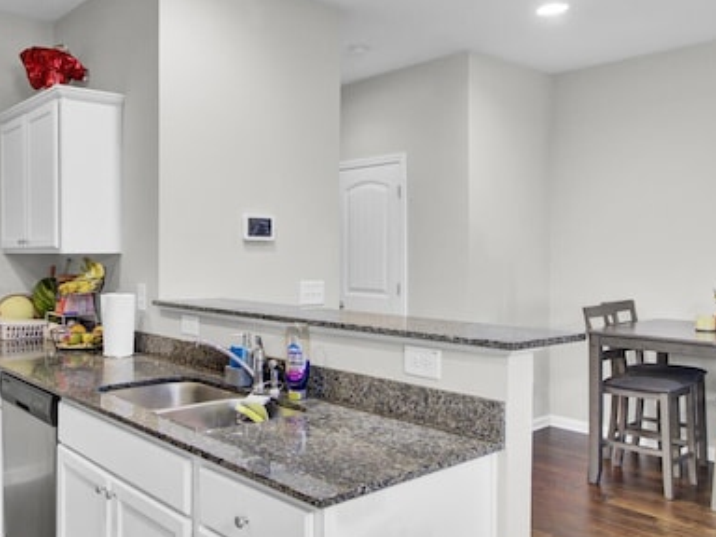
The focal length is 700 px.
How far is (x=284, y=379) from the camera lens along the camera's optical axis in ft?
7.90

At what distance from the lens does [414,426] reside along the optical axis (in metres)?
2.04

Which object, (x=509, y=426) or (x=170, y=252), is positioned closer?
(x=509, y=426)

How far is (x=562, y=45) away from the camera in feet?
15.5

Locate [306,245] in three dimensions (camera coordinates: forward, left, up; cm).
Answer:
(373, 28, 12)

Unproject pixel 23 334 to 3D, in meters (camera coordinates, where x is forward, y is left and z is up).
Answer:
(3.37, 1.67, -0.33)

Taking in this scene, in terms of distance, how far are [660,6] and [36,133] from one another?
338 centimetres

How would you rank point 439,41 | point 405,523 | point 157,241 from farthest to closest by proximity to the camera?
point 439,41, point 157,241, point 405,523

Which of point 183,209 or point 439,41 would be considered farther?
point 439,41

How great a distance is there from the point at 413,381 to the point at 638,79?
12.4ft

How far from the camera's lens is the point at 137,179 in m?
3.24

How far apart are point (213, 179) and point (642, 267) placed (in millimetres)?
3173

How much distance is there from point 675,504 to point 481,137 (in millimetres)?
2501

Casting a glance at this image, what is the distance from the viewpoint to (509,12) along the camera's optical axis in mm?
4055

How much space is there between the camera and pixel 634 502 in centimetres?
386

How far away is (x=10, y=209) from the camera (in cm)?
356

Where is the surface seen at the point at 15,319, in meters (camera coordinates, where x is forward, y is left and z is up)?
(3.49, 1.77, -0.26)

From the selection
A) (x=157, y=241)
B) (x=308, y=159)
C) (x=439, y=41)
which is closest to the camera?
(x=157, y=241)

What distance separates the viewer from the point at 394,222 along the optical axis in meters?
5.23

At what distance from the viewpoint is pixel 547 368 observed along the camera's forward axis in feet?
17.9

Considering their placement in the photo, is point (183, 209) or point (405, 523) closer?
point (405, 523)

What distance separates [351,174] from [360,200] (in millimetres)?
239

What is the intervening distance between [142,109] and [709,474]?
383 cm
